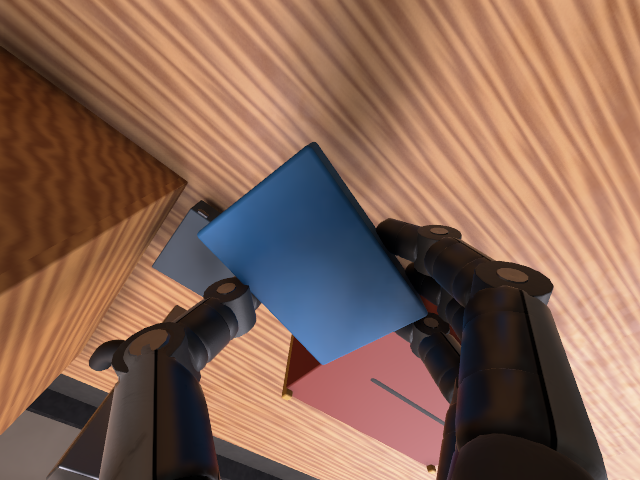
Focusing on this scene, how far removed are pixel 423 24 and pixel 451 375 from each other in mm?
291

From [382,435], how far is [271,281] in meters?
0.349

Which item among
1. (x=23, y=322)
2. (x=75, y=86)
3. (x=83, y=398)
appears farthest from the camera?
(x=83, y=398)

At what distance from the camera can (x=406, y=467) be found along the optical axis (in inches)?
27.03

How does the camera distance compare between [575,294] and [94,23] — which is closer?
[94,23]

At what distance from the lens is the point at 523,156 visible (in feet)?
0.951

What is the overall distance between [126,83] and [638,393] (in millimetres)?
967

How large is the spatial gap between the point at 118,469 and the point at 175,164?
1.049 feet

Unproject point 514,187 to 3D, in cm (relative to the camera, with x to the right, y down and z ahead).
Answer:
(23.4, -6.3, 30.8)

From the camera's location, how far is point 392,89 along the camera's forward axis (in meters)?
0.263

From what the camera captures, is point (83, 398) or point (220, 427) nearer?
point (220, 427)

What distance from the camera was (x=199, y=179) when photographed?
1.039 ft

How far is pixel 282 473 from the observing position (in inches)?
102.22

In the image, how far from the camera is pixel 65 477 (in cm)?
15.0

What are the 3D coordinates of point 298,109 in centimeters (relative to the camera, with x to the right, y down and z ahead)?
(-2.3, -14.0, 27.5)

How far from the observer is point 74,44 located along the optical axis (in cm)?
25.4

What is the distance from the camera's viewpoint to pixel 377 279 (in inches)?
4.26

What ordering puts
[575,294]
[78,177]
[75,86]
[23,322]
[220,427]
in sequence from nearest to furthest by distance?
[23,322] → [78,177] → [75,86] → [575,294] → [220,427]

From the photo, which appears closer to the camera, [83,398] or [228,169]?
[228,169]

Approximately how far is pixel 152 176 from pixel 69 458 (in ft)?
0.785

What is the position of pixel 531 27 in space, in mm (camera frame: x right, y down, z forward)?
(194, -195, 235)

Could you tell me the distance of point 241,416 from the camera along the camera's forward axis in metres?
0.588

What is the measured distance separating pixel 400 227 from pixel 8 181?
0.261m
